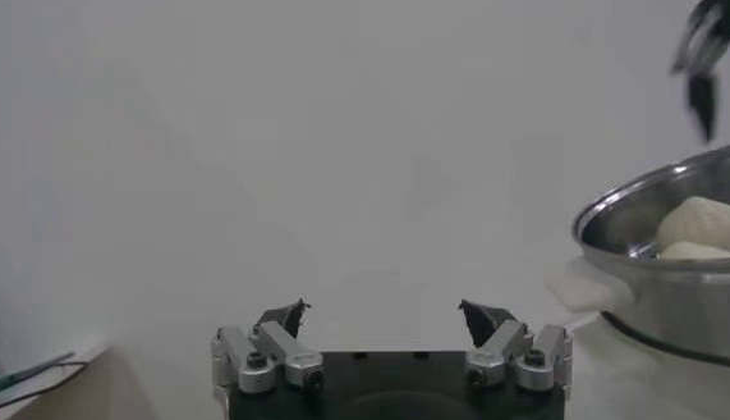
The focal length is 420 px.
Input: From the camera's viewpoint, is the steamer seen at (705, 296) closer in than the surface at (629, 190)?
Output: Yes.
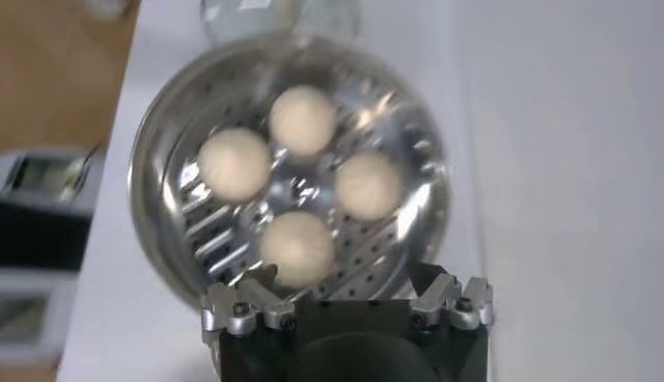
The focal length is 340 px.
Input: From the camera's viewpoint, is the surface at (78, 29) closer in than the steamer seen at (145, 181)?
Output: No.
